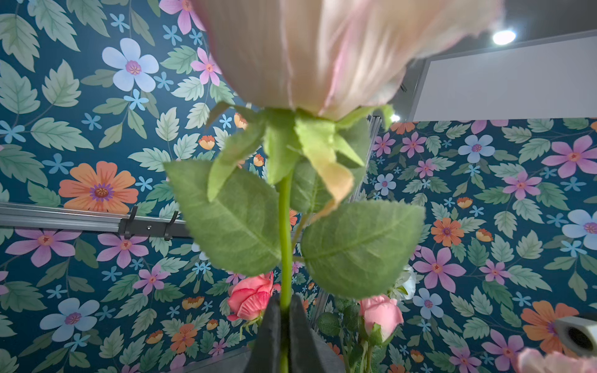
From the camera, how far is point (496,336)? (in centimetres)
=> Around 59.4 cm.
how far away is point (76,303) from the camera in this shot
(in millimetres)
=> Around 435 mm.
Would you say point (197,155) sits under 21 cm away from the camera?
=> Nope.
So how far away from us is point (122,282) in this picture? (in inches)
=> Around 18.9 in.
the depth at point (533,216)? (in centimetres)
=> Around 57.3 cm.
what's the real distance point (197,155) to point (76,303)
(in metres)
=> Around 0.383 m.
